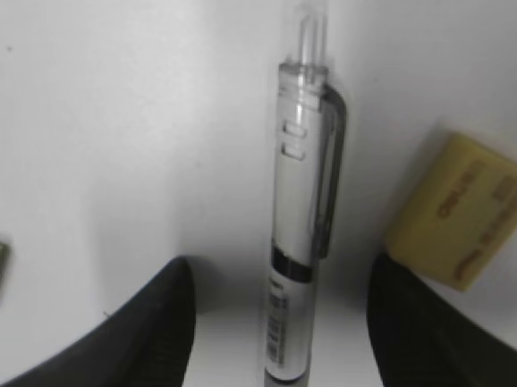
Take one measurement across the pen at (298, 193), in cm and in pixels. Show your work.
Actual span ≈ 1.4 cm
Endpoints: (274, 192), (334, 195)
Span in the image = sqrt((334 - 274)^2 + (195 - 192)^2) = 60 px
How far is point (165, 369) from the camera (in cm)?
9.4
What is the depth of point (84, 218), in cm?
10.8
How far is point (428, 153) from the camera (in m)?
0.101
